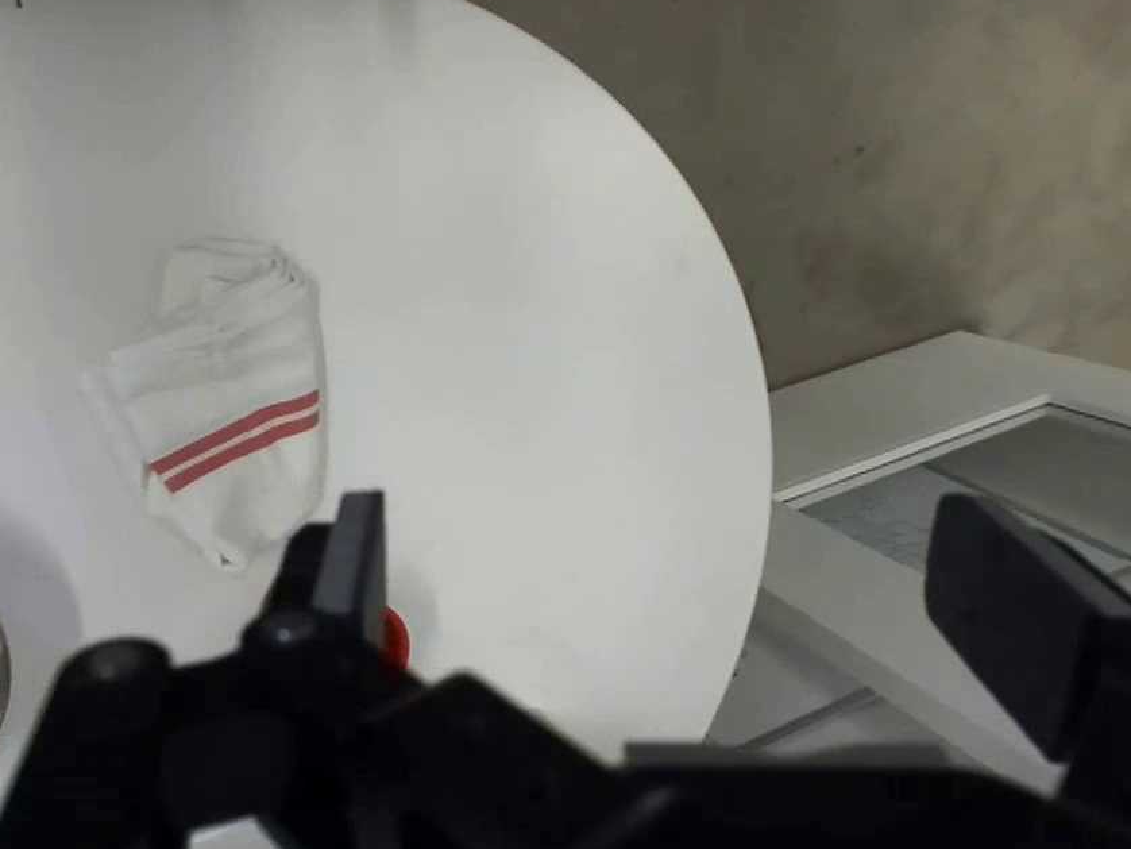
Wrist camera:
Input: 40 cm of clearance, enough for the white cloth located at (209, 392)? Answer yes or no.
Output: Yes
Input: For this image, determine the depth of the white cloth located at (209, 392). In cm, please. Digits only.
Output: 67
